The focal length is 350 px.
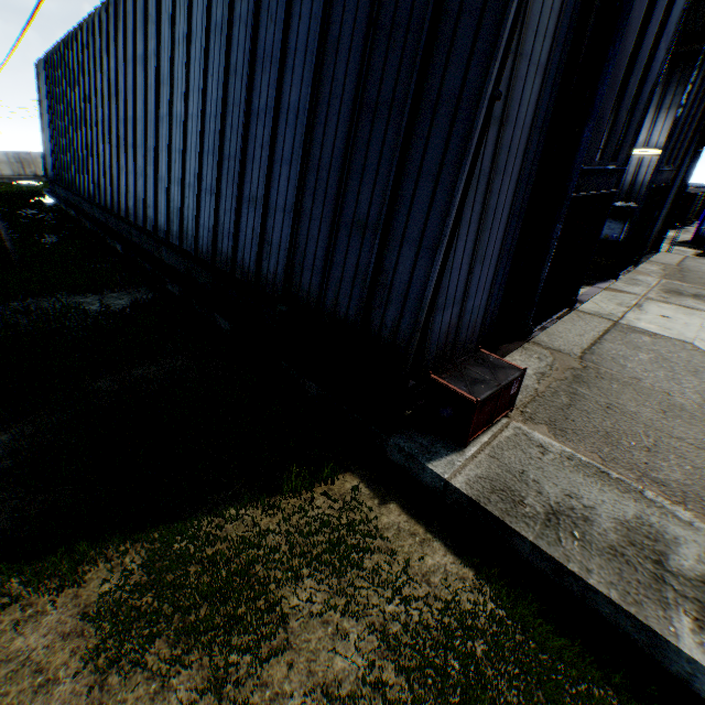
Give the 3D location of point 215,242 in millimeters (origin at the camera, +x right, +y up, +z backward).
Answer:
(-4657, 3722, -11969)

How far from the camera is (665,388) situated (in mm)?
9508

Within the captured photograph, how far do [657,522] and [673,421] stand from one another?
3.62m

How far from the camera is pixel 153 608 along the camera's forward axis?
4969 mm

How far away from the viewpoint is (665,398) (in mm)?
9102

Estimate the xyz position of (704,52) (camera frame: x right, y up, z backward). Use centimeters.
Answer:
(1347, 1149, -1349)

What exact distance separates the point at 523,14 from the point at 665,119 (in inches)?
937

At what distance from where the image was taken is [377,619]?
509cm

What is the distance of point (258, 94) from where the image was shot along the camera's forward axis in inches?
369

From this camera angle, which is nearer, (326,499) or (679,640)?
(679,640)

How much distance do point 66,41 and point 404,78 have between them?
103 feet

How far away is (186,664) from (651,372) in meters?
12.6

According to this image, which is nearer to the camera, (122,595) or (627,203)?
(122,595)

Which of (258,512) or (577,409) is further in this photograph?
(577,409)

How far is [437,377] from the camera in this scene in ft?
24.1

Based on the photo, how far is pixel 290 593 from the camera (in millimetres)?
5344

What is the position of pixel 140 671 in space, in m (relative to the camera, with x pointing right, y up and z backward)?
(-2.70, -4.05, -4.48)

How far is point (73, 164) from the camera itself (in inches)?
1047

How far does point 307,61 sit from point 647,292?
1765 centimetres

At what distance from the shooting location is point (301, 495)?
6.79 meters

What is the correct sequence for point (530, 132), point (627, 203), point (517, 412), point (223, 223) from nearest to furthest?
point (530, 132) < point (517, 412) < point (223, 223) < point (627, 203)

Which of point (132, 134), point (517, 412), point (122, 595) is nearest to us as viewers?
point (122, 595)

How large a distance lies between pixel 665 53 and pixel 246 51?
40.2ft
